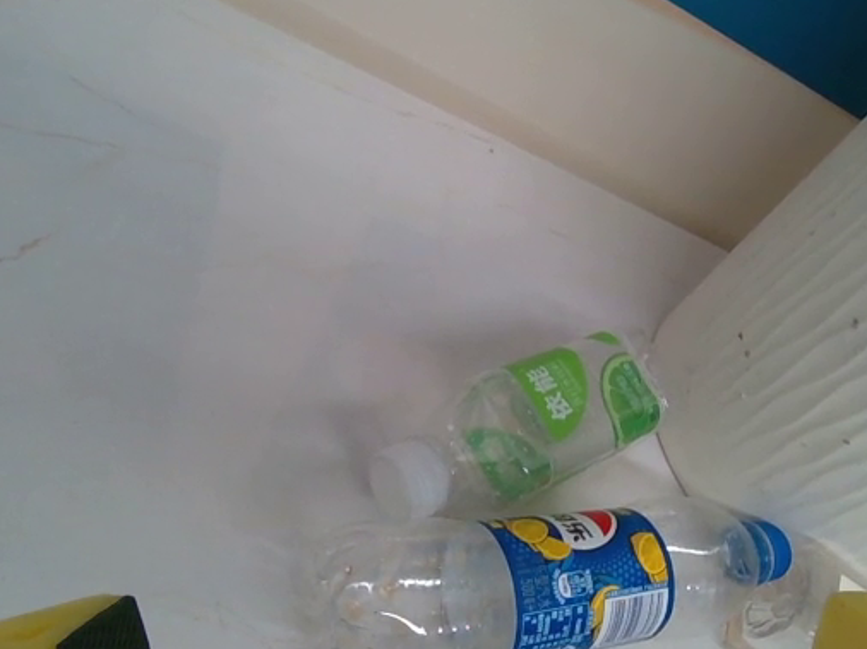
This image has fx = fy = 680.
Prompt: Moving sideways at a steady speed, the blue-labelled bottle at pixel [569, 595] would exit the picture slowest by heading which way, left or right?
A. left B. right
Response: A

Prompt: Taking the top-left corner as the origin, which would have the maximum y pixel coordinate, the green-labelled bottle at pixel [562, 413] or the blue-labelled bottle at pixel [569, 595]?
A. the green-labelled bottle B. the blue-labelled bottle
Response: B

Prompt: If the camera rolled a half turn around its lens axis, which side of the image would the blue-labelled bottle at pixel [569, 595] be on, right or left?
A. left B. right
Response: A

